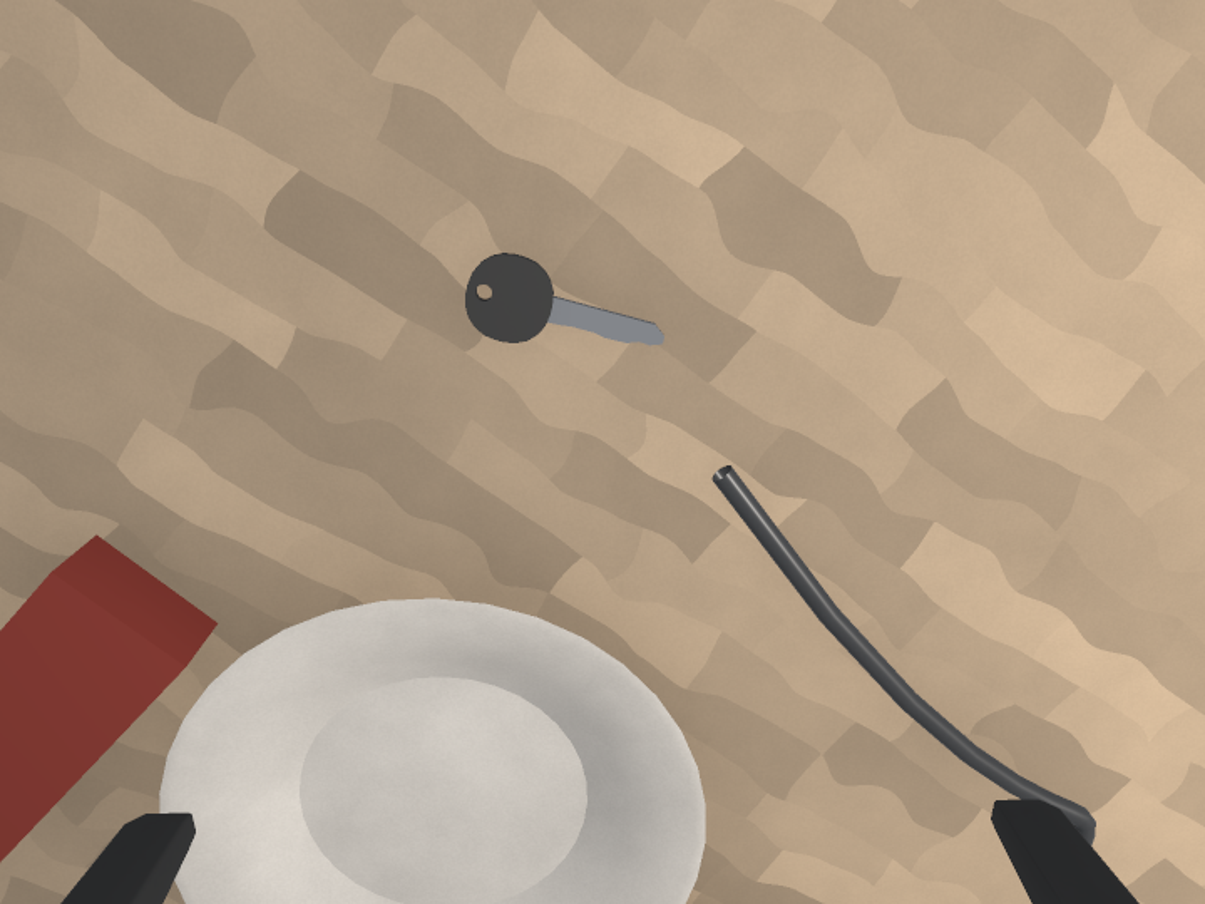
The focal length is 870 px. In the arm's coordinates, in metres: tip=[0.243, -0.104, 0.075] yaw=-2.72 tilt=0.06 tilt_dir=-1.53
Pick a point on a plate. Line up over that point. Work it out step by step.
Plate: at (434, 767)
Spot straight below the gripper: (581, 451)
Gap right in the picture ≈ -0.043 m
Gap up in the picture ≈ -0.094 m
Picture right, in the arm's axes = (cos(yaw), sin(yaw)) = (cos(-2.72), sin(-2.72)) = (-0.912, -0.409)
Picture up, in the arm's axes = (-sin(yaw), cos(yaw)) = (0.409, -0.912)
Move = gap right · picture right + gap up · picture up = -0.043 · (-0.912, -0.409) + (-0.094) · (0.409, -0.912) = (0.001, 0.103) m
New position = tip + move = (0.243, -0.104) + (0.001, 0.103) = (0.244, -0.001) m
Distance to move = √(0.001² + 0.103²) = 0.103 m
Lined up before moving (within 0.02 m)? 0.103 ≥ 0.02, so no
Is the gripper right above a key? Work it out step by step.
Key: at (538, 305)
Spot straight below the gripper: (581, 451)
Gap right in the picture ≈ -0.010 m
Gap up in the picture ≈ 0.039 m
Picture right, in the arm's axes = (cos(yaw), sin(yaw)) = (cos(-2.72), sin(-2.72)) = (-0.912, -0.409)
Picture up, in the arm's axes = (-sin(yaw), cos(yaw)) = (0.409, -0.912)
Move = gap right · picture right + gap up · picture up = -0.010 · (-0.912, -0.409) + 0.039 · (0.409, -0.912) = (0.025, -0.031) m
New position = tip + move = (0.243, -0.104) + (0.025, -0.031) = (0.268, -0.135) m
Distance to move = √(0.025² + (-0.031)²) = 0.040 m
Lined up (within 0.02 m)? 0.040 ≥ 0.02, so no
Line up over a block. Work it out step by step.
Block: at (82, 673)
Spot straight below the gripper: (581, 451)
Gap right in the picture ≈ -0.125 m
Gap up in the picture ≈ -0.049 m
Picture right, in the arm's axes = (cos(yaw), sin(yaw)) = (cos(-2.72), sin(-2.72)) = (-0.912, -0.409)
Picture up, in the arm's axes = (-sin(yaw), cos(yaw)) = (0.409, -0.912)
Move = gap right · picture right + gap up · picture up = -0.125 · (-0.912, -0.409) + (-0.049) · (0.409, -0.912) = (0.094, 0.096) m
New position = tip + move = (0.243, -0.104) + (0.094, 0.096) = (0.337, -0.008) m
Distance to move = √(0.094² + 0.096²) = 0.134 m
Lined up before moving (within 0.02 m)? 0.134 ≥ 0.02, so no
